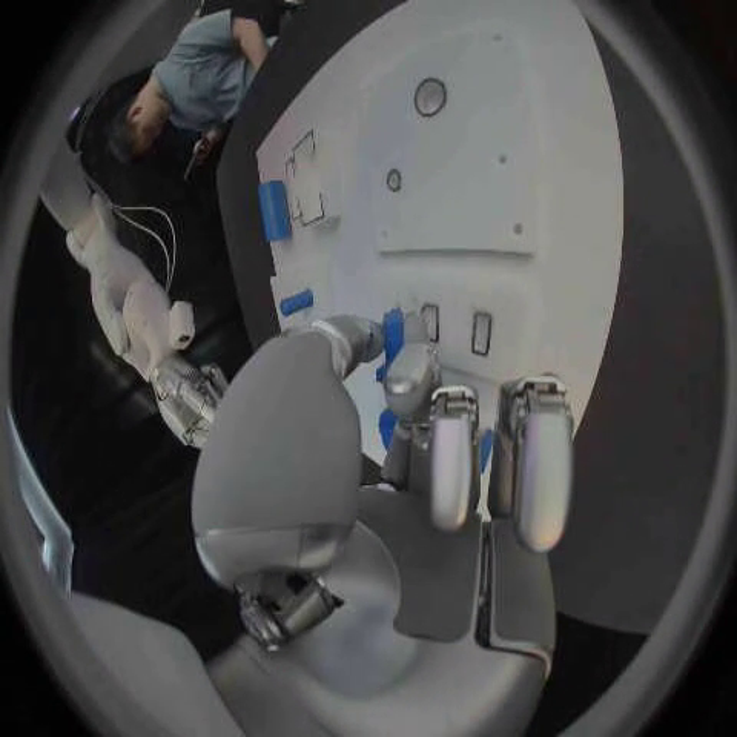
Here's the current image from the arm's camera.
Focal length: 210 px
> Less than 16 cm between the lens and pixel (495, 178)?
Yes.
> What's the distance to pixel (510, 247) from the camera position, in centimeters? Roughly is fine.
9 cm.
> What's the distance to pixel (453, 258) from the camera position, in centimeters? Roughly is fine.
12 cm.
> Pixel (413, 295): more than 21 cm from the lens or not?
No.
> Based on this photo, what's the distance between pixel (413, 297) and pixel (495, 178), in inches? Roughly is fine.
3 in.
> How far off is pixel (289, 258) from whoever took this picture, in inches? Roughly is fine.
10 in.
